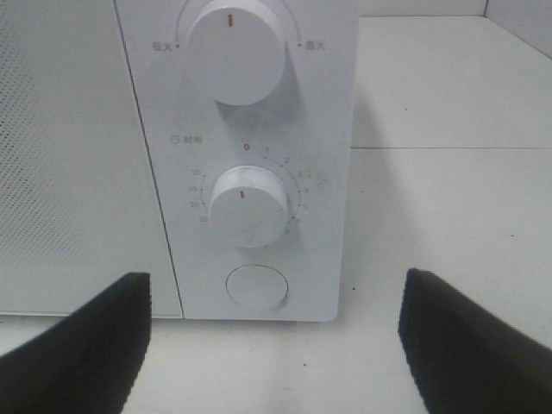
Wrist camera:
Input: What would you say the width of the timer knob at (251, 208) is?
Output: approximately 3.6 cm
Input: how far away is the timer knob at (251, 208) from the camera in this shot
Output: approximately 19.4 cm
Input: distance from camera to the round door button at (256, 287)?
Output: approximately 24.6 cm
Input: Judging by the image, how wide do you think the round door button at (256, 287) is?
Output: approximately 3.5 cm
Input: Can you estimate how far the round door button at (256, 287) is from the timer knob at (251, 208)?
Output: approximately 7.0 cm
